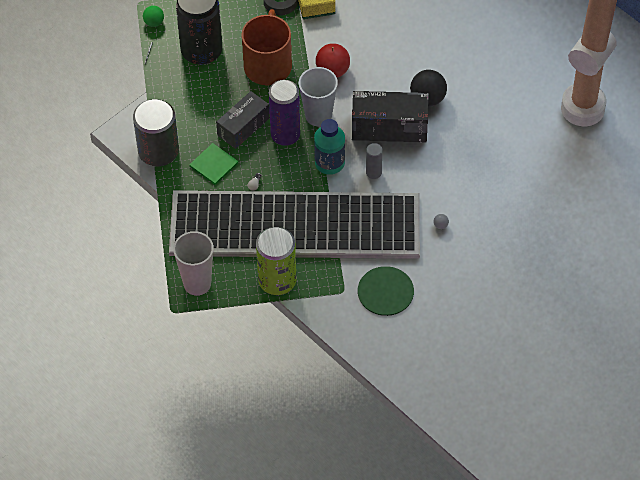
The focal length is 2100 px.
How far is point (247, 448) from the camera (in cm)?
421.1
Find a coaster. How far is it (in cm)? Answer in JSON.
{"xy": [385, 291], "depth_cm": 358.8}
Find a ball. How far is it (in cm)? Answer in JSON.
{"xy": [153, 16], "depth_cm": 387.5}
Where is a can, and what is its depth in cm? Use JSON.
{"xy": [156, 132], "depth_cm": 364.6}
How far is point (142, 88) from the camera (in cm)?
469.8
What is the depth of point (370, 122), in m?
3.715
